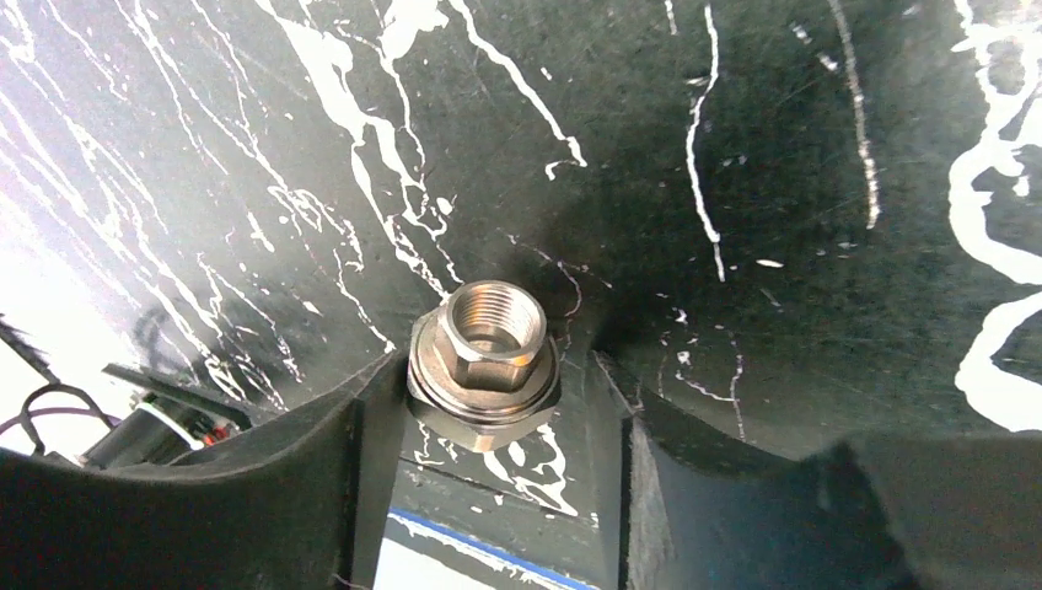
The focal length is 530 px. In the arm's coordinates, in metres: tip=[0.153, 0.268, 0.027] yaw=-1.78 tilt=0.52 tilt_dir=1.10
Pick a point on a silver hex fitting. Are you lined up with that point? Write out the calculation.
Silver hex fitting: pixel (483, 350)
Spot straight below the gripper: (493, 363)
Error right in the image ≈ 0.006 m
Error up in the image ≈ 0.021 m
Image right, in the arm's axes = (cos(yaw), sin(yaw)) = (cos(-1.78), sin(-1.78)) = (-0.208, -0.978)
Image up, in the arm's axes = (-sin(yaw), cos(yaw)) = (0.978, -0.208)
Move = error right × image right + error up × image up = 0.006 × (-0.208, -0.978) + 0.021 × (0.978, -0.208) = (0.019, -0.010) m
Goal = tip + move = (0.153, 0.268) + (0.019, -0.010) = (0.172, 0.258) m
Length of the move = √(0.019² + (-0.010)²) = 0.021 m
Lined up (within 0.02 m)? 0.021 ≥ 0.02, so no
